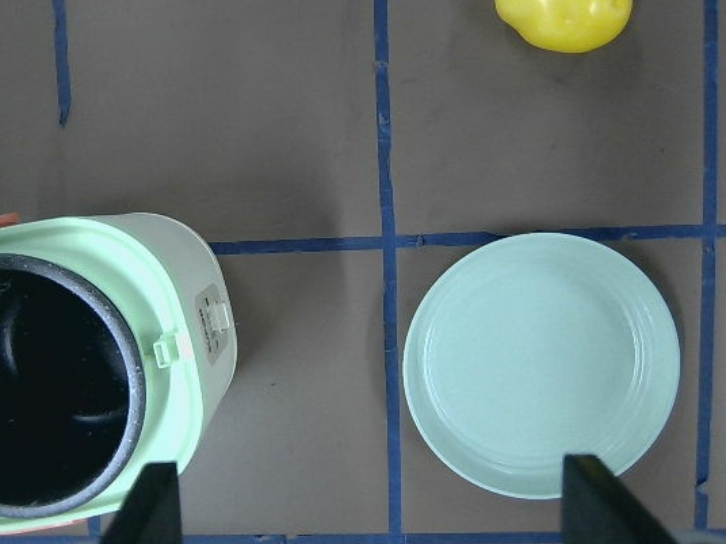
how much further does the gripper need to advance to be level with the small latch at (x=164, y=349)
About 16.1 cm.
